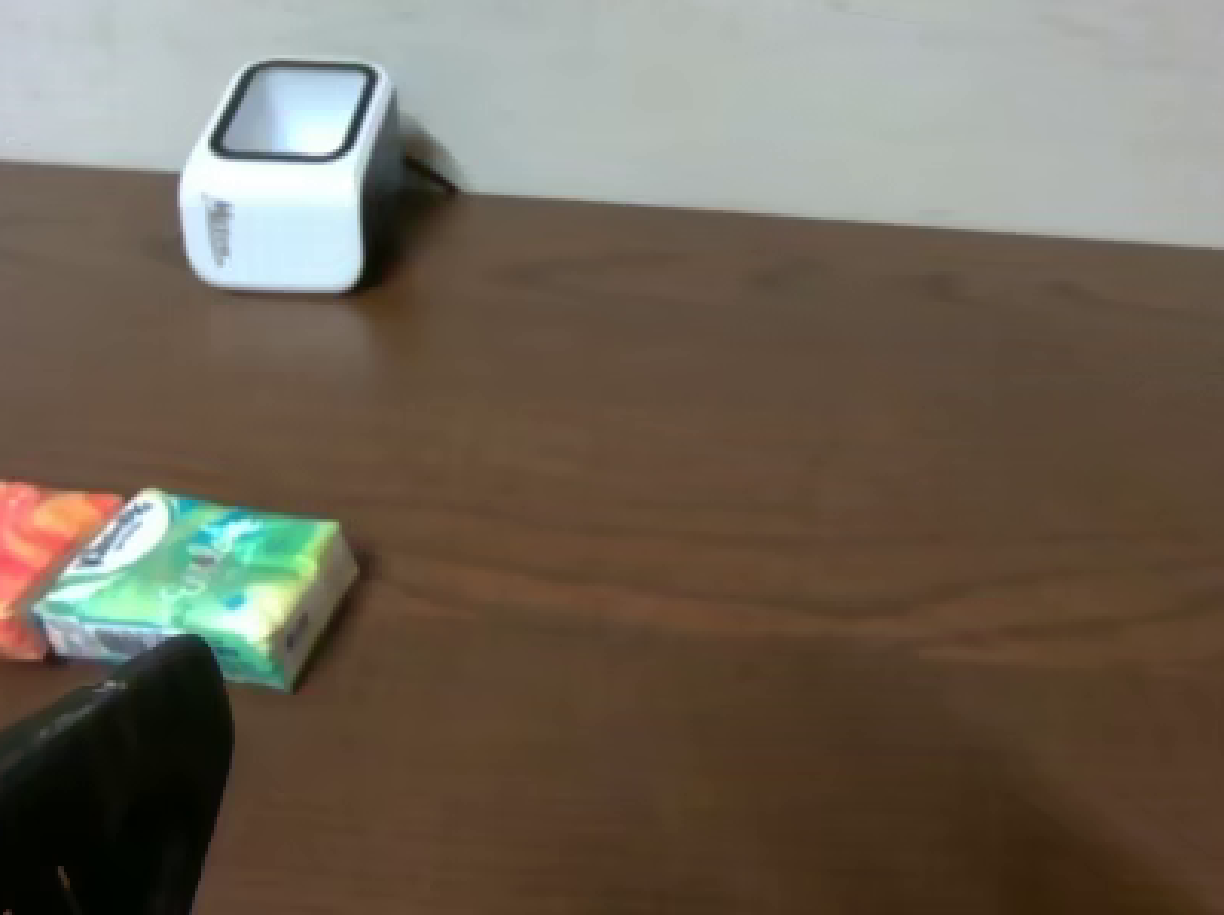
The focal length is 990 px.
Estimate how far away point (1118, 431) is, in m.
0.423
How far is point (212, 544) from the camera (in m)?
0.296
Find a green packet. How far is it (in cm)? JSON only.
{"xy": [224, 574], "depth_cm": 28.6}
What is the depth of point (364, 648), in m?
0.305
